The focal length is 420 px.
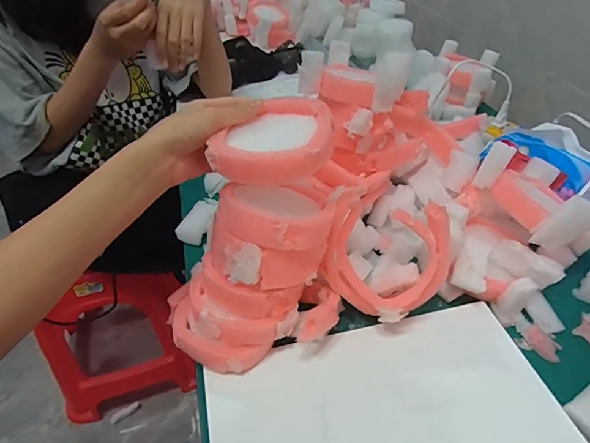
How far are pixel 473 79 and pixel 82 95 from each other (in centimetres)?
65.3

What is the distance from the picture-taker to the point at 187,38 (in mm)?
585

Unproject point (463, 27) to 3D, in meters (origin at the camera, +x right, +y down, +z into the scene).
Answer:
(0.431, -0.495, 1.067)

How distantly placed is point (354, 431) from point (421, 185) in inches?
11.54

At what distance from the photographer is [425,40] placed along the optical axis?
124.3cm

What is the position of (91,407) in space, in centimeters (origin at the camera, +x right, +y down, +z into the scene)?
(-52.9, 48.3, 108.5)

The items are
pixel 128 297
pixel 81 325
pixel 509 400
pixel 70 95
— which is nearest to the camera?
pixel 509 400

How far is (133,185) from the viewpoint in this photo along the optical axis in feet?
1.04

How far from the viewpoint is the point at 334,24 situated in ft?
3.33

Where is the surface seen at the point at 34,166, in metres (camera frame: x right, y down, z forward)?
(-0.455, -0.097, 0.730)

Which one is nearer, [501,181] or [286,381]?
[286,381]

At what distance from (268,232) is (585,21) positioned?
29.82 inches

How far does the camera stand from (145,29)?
548 millimetres

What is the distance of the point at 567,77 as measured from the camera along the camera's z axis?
0.78 meters

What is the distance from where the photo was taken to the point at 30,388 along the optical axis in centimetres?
117.0

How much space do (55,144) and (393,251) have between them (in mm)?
584

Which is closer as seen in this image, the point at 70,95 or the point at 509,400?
the point at 509,400

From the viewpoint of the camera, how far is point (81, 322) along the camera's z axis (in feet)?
4.26

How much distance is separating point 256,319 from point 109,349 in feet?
3.62

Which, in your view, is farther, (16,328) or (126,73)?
(126,73)

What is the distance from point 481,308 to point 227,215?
0.28 metres

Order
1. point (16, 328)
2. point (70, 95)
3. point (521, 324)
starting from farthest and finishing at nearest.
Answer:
point (70, 95)
point (521, 324)
point (16, 328)

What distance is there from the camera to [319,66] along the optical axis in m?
0.47
